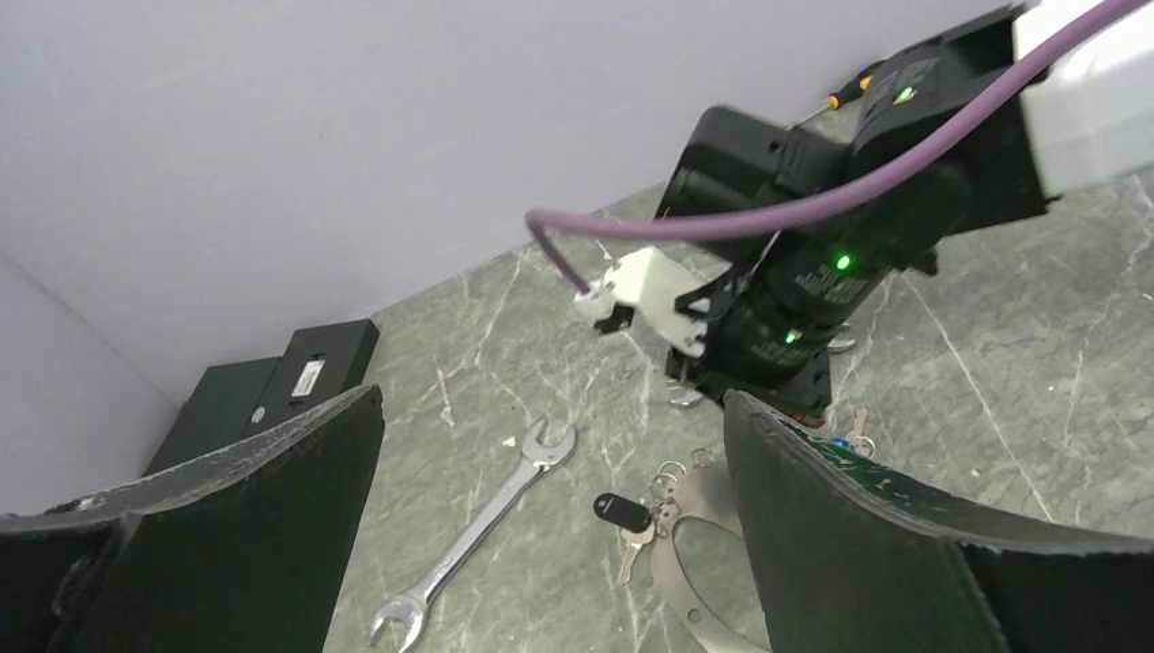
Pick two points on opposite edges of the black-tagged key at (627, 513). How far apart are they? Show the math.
True size ≈ 4.4 cm
Edge pixels: (595, 501), (650, 523)
Size in the image = sqrt((650 - 595)^2 + (523 - 501)^2) = 59 px
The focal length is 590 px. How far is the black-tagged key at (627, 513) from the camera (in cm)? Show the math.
Distance = focal length * true size / size in the image = 590 * 4.4 / 59 = 44.0 cm
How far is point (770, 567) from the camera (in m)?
0.11
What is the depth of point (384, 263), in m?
0.69
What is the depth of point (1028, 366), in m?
0.45
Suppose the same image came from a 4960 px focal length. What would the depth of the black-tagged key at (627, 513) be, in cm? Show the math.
Distance = focal length * true size / size in the image = 4960 * 4.4 / 59 = 369.9 cm
